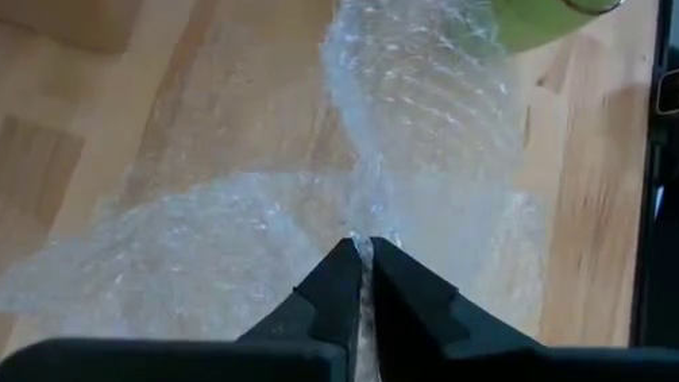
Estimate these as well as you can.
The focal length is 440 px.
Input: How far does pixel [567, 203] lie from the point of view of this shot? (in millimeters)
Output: Roughly 363 mm
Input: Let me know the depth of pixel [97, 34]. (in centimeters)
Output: Roughly 24.0 cm
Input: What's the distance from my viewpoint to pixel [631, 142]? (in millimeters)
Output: Roughly 396 mm
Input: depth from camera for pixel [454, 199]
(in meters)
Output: Roughly 0.325 m
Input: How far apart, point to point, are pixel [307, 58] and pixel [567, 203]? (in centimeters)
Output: Roughly 24.1 cm
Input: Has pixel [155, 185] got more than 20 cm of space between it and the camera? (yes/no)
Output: Yes
